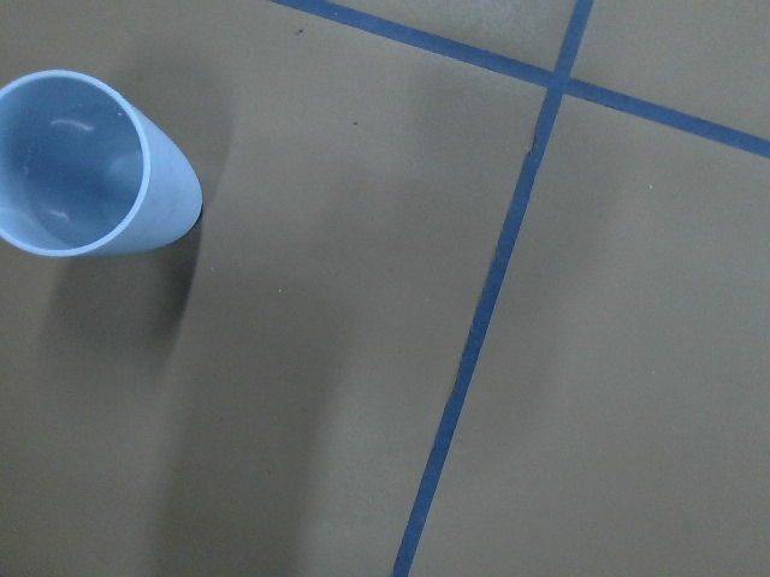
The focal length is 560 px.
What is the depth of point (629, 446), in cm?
33.7
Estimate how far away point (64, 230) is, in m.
0.282
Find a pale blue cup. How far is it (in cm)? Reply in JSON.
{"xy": [94, 183], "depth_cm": 30.5}
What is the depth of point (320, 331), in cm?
33.7
